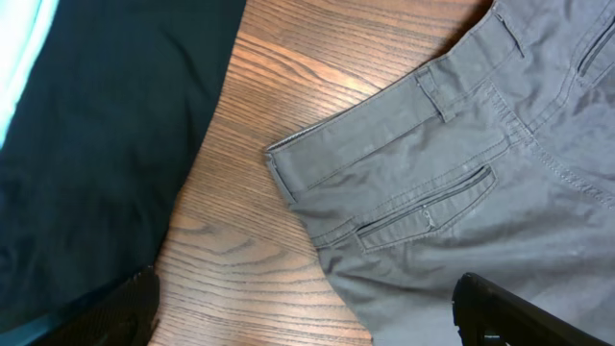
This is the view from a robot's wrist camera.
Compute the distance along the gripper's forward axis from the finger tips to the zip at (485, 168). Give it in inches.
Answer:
7.1 in
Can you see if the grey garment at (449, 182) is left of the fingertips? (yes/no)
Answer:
no
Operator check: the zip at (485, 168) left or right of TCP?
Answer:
right
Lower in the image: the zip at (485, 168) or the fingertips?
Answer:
the fingertips
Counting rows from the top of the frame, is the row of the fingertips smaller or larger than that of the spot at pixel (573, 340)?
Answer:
smaller
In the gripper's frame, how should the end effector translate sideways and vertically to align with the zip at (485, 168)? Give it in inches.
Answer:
6.2 in to the right; 1.8 in down
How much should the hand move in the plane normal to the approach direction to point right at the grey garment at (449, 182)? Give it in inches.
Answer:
4.9 in to the right; 2.2 in down
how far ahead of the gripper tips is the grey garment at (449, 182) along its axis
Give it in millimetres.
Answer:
175 mm
